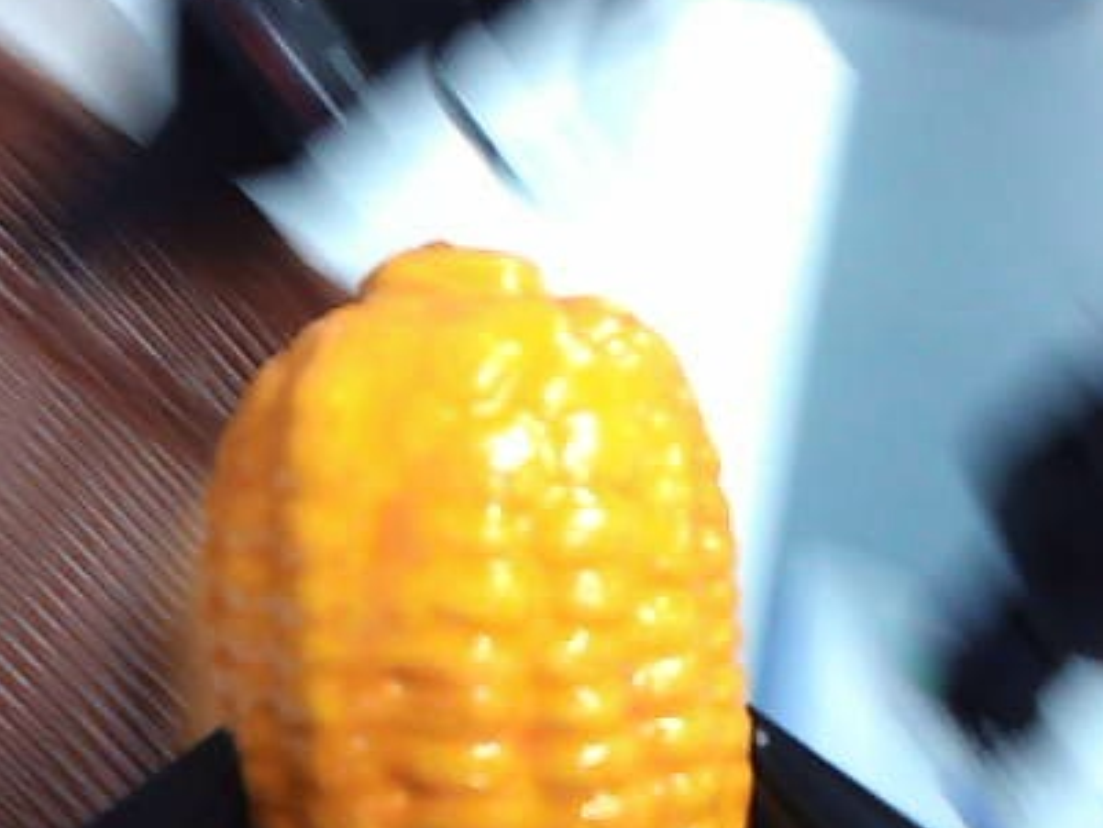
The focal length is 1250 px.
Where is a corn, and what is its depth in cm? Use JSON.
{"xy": [468, 636], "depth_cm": 9.2}
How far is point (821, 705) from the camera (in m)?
0.510
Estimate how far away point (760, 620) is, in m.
0.527
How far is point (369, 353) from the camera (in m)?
0.097
